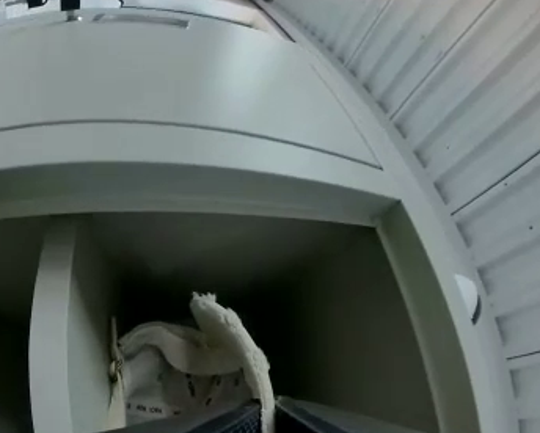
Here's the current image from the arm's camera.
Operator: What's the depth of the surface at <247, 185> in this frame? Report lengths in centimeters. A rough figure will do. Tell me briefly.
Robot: About 13 centimetres from the camera.
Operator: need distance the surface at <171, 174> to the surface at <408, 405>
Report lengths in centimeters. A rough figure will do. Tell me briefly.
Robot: 21 centimetres
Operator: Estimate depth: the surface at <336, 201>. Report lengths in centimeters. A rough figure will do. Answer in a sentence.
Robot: It's about 15 centimetres away.
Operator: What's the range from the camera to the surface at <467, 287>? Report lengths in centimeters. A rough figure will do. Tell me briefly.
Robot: 18 centimetres from the camera.
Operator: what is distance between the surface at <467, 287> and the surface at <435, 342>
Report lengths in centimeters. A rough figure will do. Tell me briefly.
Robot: About 10 centimetres, straight-line.
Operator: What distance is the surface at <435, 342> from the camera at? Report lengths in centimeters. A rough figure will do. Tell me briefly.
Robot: 12 centimetres.
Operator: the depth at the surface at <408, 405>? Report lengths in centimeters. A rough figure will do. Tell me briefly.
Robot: 12 centimetres.
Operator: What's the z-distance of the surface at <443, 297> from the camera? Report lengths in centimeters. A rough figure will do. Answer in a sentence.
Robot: It's 12 centimetres away.
